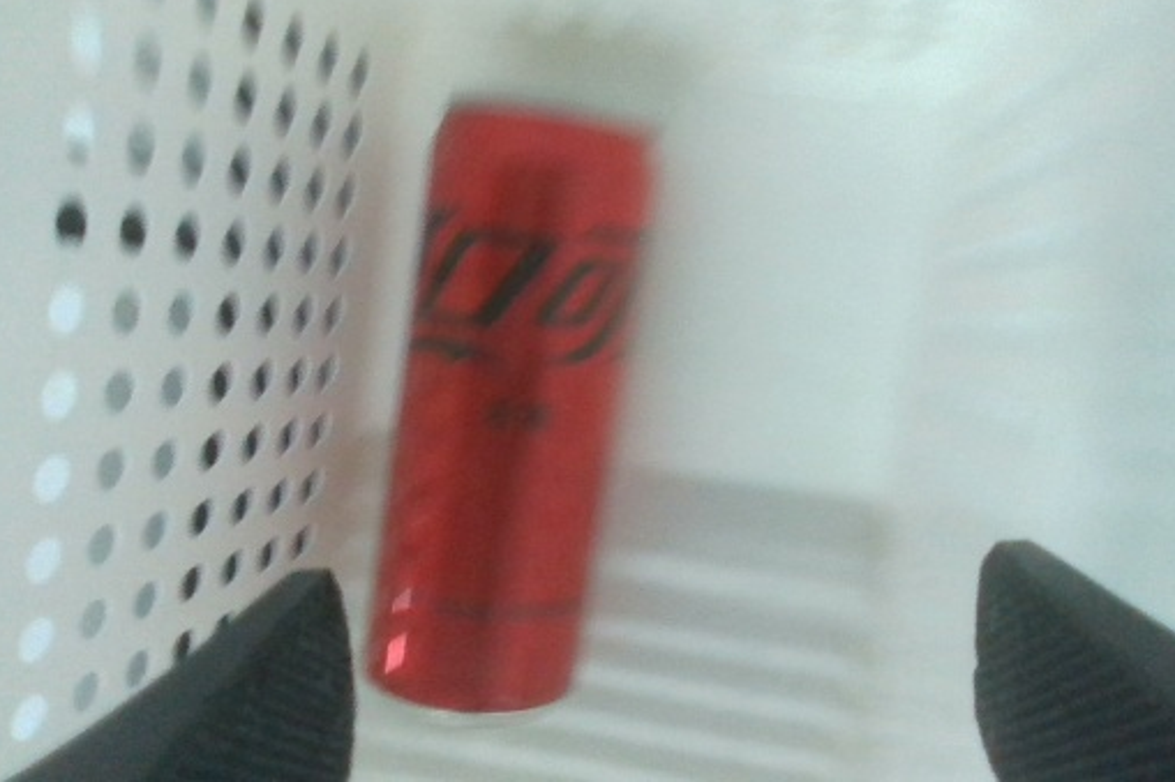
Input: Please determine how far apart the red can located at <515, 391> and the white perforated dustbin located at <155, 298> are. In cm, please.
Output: 7.6 cm.
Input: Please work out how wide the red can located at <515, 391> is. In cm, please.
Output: 4.9 cm.
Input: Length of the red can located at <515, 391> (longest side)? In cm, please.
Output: 13.6 cm.
